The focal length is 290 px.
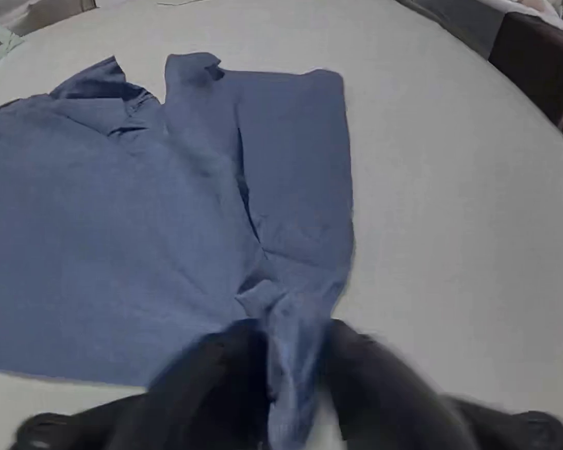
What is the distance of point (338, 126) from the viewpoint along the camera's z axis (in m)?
0.218

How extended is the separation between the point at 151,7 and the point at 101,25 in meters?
0.152

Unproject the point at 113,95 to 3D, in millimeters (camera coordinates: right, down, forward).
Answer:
(-175, -128, 251)

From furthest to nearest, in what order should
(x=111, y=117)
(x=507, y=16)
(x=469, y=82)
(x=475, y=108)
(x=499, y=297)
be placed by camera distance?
1. (x=507, y=16)
2. (x=469, y=82)
3. (x=475, y=108)
4. (x=111, y=117)
5. (x=499, y=297)

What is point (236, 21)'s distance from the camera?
0.428 metres

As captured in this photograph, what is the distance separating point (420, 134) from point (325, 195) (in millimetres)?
119

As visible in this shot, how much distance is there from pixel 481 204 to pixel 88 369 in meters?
0.263

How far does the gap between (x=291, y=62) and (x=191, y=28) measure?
260 mm

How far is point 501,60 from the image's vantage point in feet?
3.460

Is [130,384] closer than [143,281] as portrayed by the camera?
Yes

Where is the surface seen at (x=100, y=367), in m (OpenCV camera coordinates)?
(-0.089, 0.072, 0.118)

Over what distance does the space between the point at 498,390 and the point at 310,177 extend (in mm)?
168

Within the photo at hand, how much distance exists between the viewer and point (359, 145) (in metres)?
0.213

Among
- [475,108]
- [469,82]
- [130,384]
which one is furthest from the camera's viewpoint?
[469,82]

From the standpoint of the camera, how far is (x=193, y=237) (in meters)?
0.155

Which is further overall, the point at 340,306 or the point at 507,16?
the point at 507,16

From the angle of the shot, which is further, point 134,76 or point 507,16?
point 507,16

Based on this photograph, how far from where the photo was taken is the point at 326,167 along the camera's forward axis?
18.9 cm

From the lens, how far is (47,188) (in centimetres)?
17.4

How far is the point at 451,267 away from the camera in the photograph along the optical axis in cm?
15.4

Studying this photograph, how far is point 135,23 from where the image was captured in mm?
507

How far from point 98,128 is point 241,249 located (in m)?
0.180

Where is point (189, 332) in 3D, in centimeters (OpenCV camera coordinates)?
(-4.3, 5.1, 12.9)
